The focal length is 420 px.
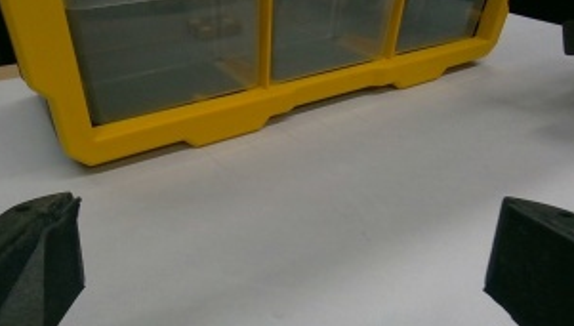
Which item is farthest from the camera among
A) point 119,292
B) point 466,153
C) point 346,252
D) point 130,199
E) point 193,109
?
point 466,153

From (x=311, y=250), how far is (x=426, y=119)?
17.5cm

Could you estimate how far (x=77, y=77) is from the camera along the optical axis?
0.668 ft

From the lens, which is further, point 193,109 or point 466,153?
point 466,153

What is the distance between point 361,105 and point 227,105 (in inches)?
4.70

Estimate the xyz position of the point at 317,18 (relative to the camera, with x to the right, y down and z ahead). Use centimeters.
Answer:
(2.0, -9.9, 29.4)

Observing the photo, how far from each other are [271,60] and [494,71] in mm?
244

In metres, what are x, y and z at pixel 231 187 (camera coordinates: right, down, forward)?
(-0.032, 0.014, 0.236)

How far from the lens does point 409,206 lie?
0.232 m

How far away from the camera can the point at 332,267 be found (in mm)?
189

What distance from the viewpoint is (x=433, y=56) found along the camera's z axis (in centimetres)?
37.6

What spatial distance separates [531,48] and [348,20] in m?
0.275

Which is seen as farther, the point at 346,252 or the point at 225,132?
the point at 225,132

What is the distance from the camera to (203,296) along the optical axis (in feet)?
0.554

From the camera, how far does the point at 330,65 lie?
323 mm

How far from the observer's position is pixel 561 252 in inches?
3.02

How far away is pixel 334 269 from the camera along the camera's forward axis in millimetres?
188

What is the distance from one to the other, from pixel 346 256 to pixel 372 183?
65mm

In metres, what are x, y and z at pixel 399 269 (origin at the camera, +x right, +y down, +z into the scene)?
(0.051, 0.049, 0.192)

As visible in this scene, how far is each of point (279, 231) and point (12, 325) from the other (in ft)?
0.498

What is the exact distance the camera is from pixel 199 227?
0.205m

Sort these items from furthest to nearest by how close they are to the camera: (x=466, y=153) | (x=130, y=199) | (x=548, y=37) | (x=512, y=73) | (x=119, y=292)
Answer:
(x=548, y=37) → (x=512, y=73) → (x=466, y=153) → (x=130, y=199) → (x=119, y=292)

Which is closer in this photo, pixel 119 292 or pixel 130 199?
pixel 119 292
